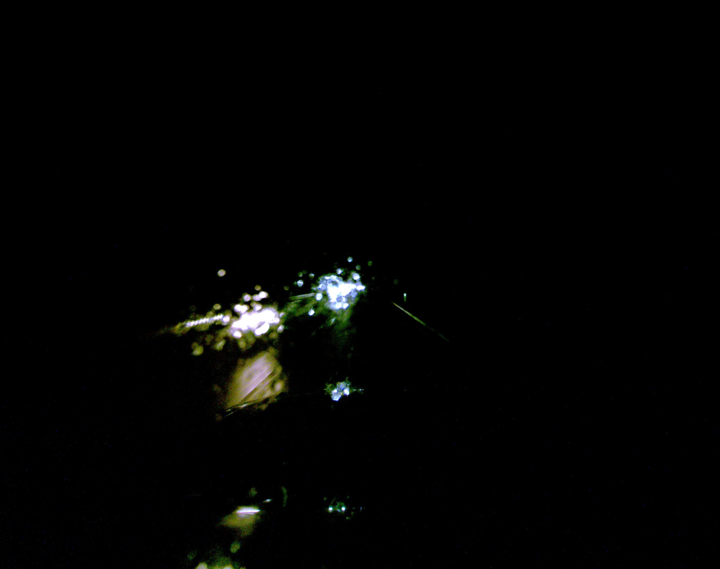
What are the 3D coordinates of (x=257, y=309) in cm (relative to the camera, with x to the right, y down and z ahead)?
(-329, 79, 819)

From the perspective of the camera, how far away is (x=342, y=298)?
3431 centimetres

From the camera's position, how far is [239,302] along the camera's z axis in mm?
8016

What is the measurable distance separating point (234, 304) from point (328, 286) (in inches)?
1026

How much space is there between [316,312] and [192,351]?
901 centimetres

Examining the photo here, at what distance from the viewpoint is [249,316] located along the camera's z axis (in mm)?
7993

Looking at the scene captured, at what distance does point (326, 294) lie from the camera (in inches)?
1341

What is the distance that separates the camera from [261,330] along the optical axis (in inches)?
317

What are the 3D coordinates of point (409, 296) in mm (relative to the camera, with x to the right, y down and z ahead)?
(3888, 1196, 23698)

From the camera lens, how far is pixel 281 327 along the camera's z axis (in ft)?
29.7

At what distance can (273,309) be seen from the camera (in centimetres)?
848

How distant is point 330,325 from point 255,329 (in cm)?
288

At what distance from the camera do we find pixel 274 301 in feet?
29.3

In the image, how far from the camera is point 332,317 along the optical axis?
12.7 m

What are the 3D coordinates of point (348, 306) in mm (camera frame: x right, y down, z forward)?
(-1207, 1642, 19405)
